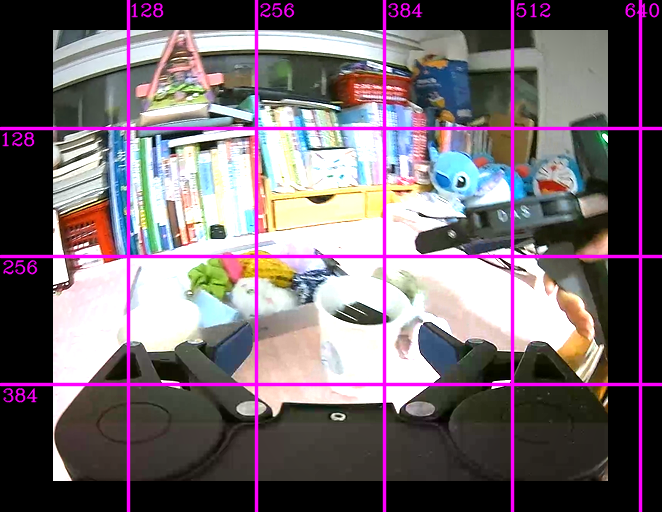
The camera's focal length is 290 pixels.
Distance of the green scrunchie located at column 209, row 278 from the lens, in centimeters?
36 cm
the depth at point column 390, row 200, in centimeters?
76 cm
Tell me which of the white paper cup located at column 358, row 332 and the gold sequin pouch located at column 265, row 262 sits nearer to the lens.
the white paper cup
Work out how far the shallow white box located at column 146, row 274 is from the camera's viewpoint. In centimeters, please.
42 cm
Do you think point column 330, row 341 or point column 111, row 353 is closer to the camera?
point column 330, row 341
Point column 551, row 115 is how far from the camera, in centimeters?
55 cm
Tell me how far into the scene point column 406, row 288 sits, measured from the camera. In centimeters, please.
30 cm
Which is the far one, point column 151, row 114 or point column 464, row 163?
point column 464, row 163
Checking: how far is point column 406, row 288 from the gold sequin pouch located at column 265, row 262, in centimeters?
20 cm
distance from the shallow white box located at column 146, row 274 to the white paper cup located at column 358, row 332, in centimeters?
40 cm
